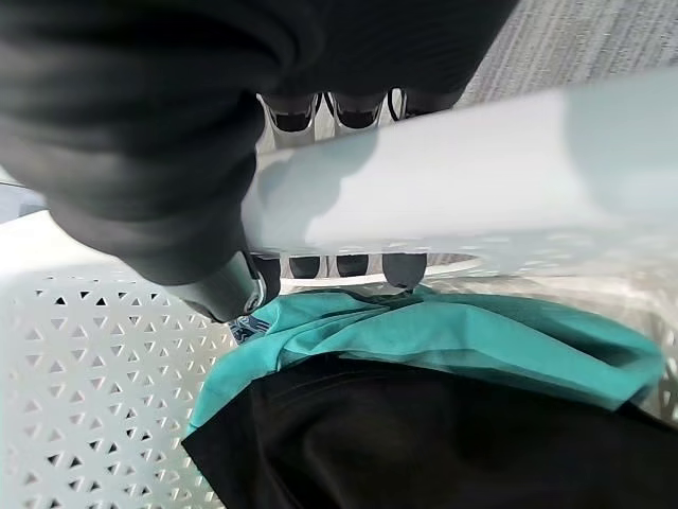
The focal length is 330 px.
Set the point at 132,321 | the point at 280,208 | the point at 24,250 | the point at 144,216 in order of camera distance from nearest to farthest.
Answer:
the point at 144,216 → the point at 280,208 → the point at 24,250 → the point at 132,321

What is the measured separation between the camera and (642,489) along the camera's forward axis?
11.0 cm

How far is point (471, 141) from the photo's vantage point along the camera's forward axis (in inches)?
2.37

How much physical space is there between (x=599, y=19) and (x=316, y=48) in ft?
2.504

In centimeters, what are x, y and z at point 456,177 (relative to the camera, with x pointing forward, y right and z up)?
(6.2, 2.5, 1.7)

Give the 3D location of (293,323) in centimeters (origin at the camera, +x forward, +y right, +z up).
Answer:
(19.4, -1.7, -3.1)

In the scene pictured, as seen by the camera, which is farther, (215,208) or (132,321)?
(132,321)

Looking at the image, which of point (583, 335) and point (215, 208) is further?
point (583, 335)

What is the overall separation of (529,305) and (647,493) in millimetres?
74

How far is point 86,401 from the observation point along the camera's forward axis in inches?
6.02

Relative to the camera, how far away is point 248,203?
0.082m

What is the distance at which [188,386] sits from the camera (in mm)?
207

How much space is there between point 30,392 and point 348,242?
14.1 centimetres

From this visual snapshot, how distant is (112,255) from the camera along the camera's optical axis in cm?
6.5

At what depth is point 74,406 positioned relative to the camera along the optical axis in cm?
14.7

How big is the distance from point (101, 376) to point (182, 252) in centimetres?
13.3

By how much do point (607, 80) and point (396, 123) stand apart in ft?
0.118

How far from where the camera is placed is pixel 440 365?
15.3cm

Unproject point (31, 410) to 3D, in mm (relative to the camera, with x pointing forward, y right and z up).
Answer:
(130, -115, -55)

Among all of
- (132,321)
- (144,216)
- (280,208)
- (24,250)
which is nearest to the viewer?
(144,216)

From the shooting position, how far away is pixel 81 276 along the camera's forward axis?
5.45 inches

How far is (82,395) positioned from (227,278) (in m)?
0.120

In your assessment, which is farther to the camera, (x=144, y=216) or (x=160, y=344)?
(x=160, y=344)
